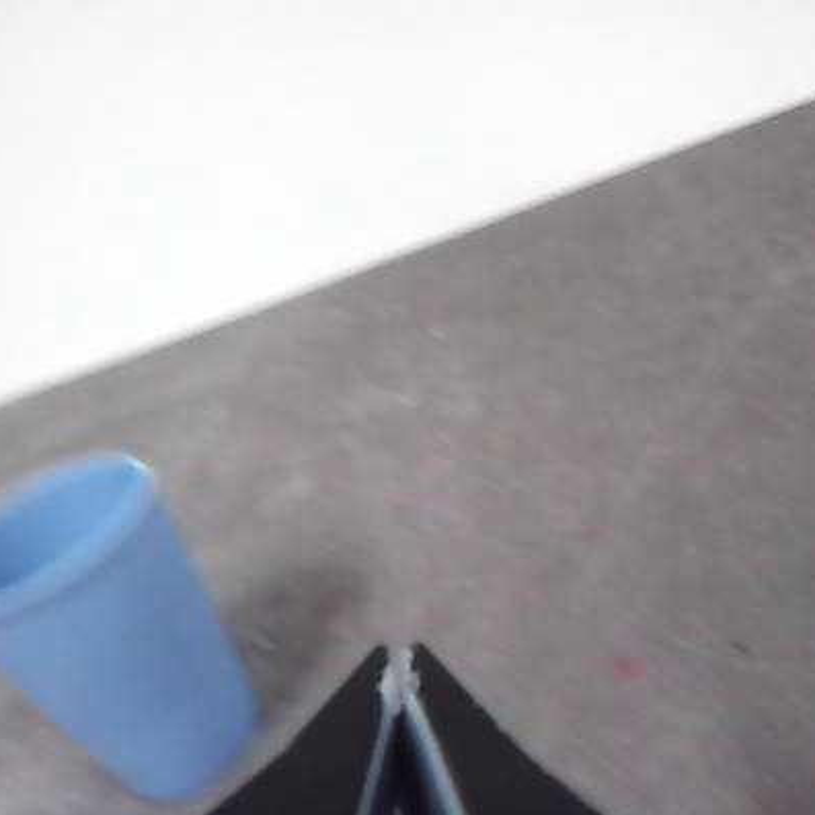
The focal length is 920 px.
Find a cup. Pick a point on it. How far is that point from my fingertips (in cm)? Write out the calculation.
Where the fingertips would meet: at (399, 668), depth ≈ 13.4 cm
Cup: at (97, 614), depth ≈ 29.2 cm
Ahead = object depth − fingertip depth = 29.2 − 13.4 = 15.8 cm
Right of the fingertips ≈ -9.5 cm
Down from the fingertips ≈ 1.3 cm
Total distance = √(ahead² + right² + down²) = √(15.8² + (-9.5)² + 1.3²) = 18.5 cm
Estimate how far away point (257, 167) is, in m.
0.735
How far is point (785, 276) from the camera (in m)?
0.481
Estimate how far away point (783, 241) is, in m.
0.515
